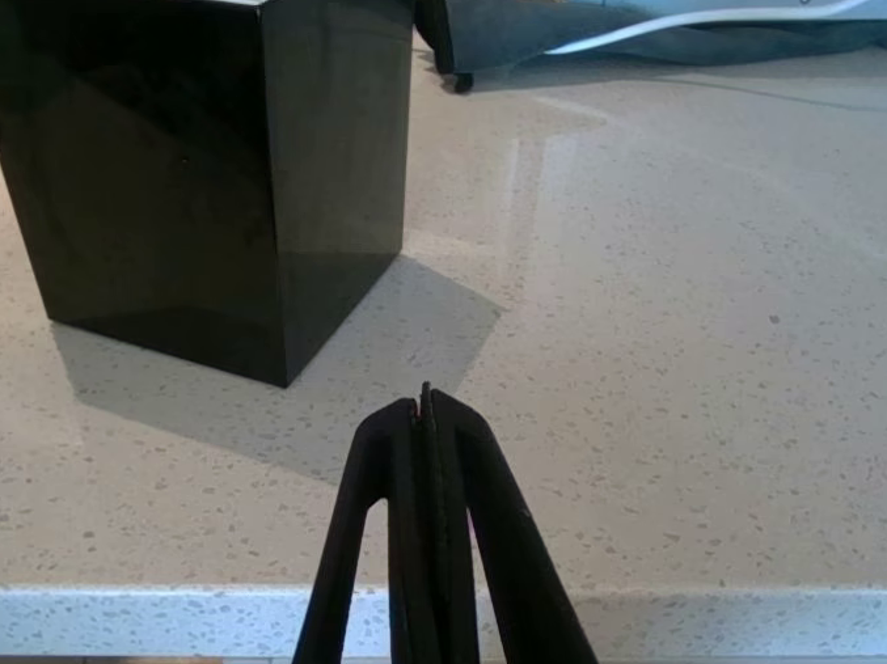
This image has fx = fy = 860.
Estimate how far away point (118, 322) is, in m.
0.37
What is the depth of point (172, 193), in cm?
30.6
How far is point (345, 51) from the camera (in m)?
0.30
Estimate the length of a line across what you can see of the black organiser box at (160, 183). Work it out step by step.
Physical size ≈ 17.0 cm
Opposite edges: (7, 183), (404, 183)
Size in the image = 404 − 7 = 397 px
